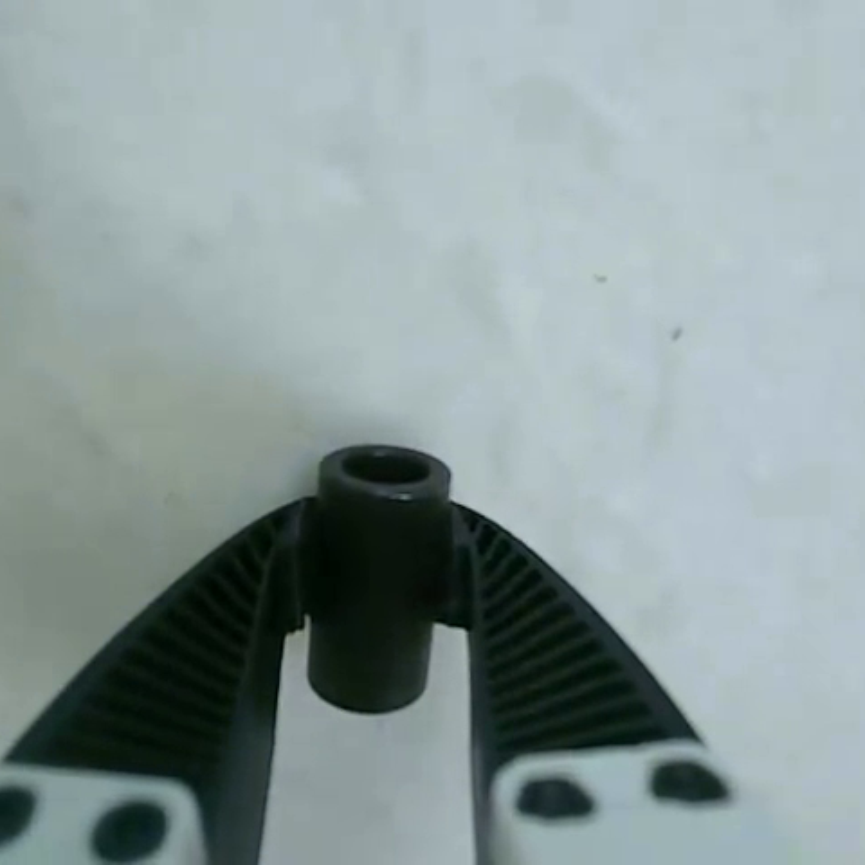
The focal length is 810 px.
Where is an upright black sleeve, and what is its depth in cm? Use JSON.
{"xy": [379, 602], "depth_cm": 11.7}
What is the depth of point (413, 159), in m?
0.116
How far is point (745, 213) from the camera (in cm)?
11.9
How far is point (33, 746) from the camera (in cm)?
8.4
